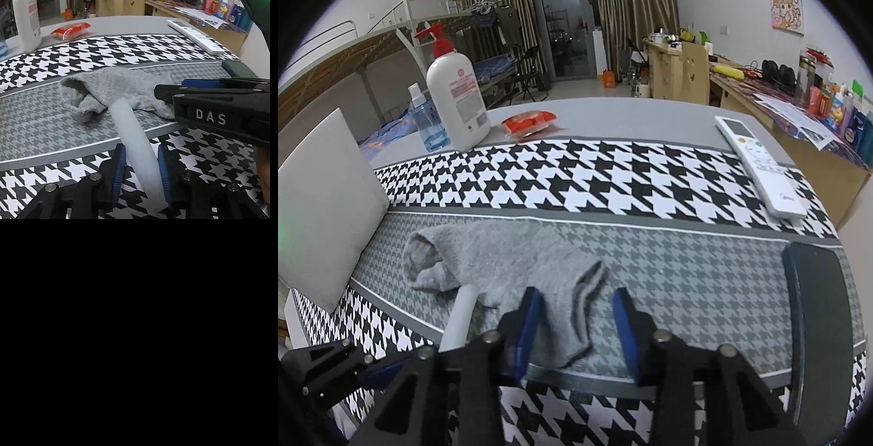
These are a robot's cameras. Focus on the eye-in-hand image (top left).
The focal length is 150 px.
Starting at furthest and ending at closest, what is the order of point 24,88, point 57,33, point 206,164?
point 57,33, point 24,88, point 206,164

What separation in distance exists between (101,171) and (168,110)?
0.10 meters

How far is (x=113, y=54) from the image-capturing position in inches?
9.54

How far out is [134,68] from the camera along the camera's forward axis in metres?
0.22

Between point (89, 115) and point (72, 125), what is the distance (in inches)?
0.89

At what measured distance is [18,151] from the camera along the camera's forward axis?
0.387ft

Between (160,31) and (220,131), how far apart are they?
1.101ft

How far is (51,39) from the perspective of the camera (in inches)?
11.06

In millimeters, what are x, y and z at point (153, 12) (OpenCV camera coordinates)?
(108, -595, 785)

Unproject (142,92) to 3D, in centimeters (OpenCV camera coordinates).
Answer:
(0.8, -2.0, 17.3)

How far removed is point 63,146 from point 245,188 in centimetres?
19.0

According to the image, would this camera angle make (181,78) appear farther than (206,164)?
Yes

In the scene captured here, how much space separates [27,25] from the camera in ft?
0.64

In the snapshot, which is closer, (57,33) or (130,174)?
(130,174)

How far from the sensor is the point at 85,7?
7.570 ft

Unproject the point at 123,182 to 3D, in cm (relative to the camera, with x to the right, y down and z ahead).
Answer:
(-1.0, 6.0, 11.5)

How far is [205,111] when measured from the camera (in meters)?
0.08

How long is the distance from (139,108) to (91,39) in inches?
8.08

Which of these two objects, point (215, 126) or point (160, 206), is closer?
point (215, 126)

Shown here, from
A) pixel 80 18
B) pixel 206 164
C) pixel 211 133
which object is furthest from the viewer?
pixel 80 18

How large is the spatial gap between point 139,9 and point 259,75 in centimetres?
91.9

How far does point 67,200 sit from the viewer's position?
0.214 feet

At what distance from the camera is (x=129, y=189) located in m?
0.11
